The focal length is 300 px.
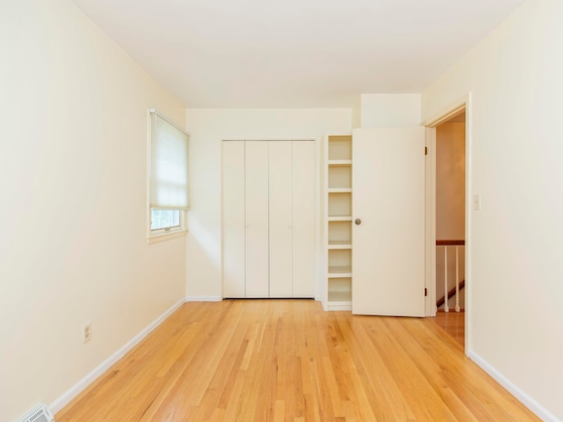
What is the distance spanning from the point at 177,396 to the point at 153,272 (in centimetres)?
132

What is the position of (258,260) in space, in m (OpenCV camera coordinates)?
(-0.29, 0.62, 3.81)

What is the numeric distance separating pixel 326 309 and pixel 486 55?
2688 mm

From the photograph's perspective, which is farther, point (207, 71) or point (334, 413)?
point (207, 71)

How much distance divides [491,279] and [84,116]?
113 inches

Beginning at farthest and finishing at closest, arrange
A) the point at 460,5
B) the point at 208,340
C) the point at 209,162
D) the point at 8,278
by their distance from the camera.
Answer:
1. the point at 209,162
2. the point at 208,340
3. the point at 460,5
4. the point at 8,278

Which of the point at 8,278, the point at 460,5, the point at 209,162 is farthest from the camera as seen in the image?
the point at 209,162

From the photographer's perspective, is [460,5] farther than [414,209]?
No

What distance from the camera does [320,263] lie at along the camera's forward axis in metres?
3.67

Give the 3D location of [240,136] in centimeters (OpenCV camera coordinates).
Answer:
(-50, -91, 374)

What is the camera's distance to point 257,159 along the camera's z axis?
3.79 meters

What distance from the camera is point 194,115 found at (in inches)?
148

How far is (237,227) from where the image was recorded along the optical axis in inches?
151

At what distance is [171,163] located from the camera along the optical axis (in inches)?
127

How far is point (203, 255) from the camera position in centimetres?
375

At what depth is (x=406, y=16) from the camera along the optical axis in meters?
1.87

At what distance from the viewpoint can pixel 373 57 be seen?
7.91 ft

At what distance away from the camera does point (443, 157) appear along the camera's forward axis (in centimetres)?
401

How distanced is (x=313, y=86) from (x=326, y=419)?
8.87 feet

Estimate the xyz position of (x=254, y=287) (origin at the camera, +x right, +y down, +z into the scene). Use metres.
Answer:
(-0.34, 0.96, 3.82)

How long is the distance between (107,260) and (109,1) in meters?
1.62

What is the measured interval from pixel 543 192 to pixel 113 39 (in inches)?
115
